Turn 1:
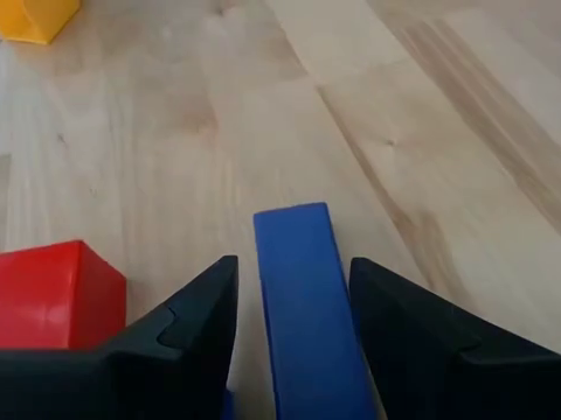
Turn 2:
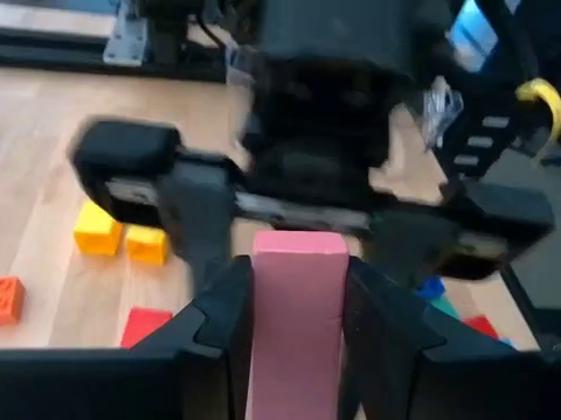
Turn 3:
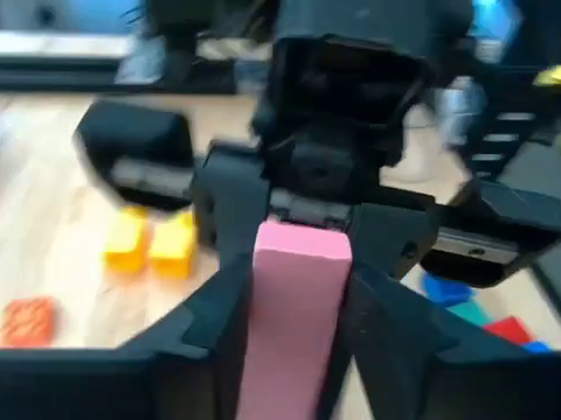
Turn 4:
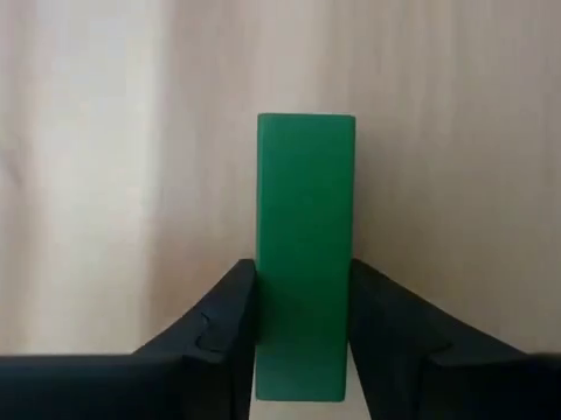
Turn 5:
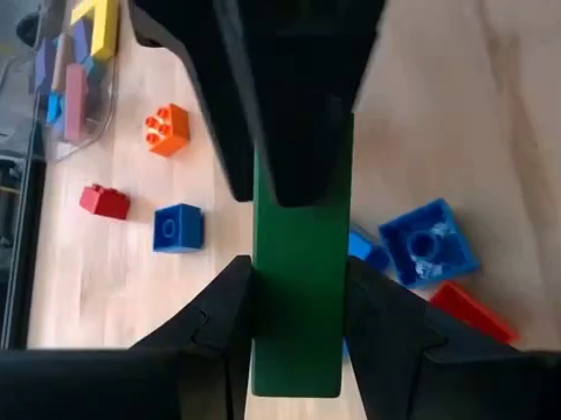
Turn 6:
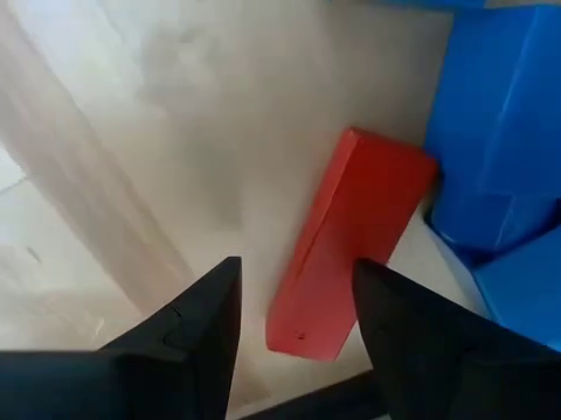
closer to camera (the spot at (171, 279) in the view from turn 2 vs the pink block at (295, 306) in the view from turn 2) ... the pink block at (295, 306) in the view from turn 2
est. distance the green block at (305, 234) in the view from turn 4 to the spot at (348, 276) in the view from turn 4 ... 14 millimeters
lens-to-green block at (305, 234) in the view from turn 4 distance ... 93 millimeters
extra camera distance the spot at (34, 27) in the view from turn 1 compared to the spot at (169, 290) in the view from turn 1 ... 70 millimeters
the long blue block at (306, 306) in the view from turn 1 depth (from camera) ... 105 millimeters
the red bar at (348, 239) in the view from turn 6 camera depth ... 112 millimeters
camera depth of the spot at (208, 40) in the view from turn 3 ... 511 millimeters
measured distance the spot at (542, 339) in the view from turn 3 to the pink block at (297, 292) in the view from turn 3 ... 351 millimeters
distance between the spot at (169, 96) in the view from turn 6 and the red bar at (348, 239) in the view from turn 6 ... 65 millimeters
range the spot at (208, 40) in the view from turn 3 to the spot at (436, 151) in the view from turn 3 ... 341 millimeters
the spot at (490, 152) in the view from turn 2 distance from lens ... 694 millimeters
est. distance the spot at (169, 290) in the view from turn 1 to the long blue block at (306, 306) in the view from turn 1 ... 50 millimeters
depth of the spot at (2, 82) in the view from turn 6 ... 98 millimeters
